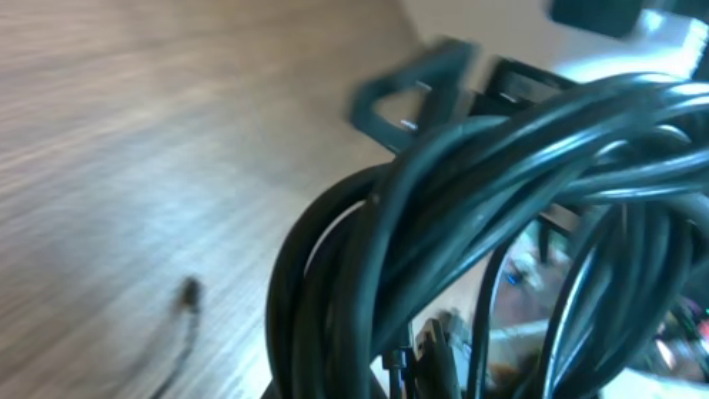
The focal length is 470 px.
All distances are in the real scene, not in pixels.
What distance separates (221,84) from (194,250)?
0.485ft

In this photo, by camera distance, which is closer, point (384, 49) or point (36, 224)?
point (36, 224)

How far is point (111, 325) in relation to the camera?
24.7cm

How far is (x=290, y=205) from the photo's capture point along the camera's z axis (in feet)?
1.32

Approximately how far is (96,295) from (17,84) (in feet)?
0.41

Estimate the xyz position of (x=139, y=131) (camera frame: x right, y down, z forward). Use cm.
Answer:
(-14.4, -4.5, 30.2)

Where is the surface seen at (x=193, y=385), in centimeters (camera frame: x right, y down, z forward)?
(-10.0, 11.5, 27.5)

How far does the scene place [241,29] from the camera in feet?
1.39

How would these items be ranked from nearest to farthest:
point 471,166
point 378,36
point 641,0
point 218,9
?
point 471,166 < point 641,0 < point 218,9 < point 378,36

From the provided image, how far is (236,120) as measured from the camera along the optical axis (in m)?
0.38

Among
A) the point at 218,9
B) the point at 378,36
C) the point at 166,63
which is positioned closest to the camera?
the point at 166,63

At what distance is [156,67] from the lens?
0.33 metres

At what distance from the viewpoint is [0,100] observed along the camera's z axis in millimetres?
237

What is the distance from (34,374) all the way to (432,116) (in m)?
0.23

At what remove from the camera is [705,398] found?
350 millimetres

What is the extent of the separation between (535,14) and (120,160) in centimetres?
68.5

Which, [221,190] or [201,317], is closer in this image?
[201,317]

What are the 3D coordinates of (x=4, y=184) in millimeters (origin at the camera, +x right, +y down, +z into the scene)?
(-179, -8, 226)

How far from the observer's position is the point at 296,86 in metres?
0.47

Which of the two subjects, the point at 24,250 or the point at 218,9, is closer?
the point at 24,250

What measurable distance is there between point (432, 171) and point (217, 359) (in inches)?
10.25

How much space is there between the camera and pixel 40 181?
0.24m

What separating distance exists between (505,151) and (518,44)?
77.2 centimetres
